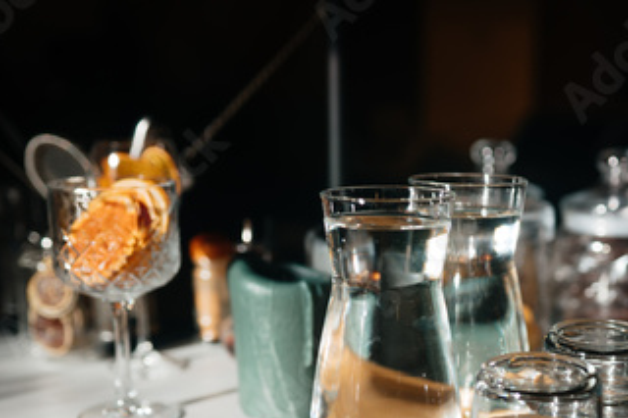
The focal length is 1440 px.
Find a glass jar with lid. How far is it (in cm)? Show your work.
Location: (617, 252)
Edge pixels: (613, 150), (619, 318)
Size in the image = sqrt((619 - 613)^2 + (318 - 150)^2) = 168 px
Actual size: about 16.0 cm
Depth = focal length * actual size / size in the image = 1440 * 16.0 / 168 = 137.1 cm
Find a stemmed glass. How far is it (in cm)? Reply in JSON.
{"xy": [116, 273], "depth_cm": 105.8}
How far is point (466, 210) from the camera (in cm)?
100.4
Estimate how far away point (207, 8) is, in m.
1.676
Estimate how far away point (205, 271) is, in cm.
122.8
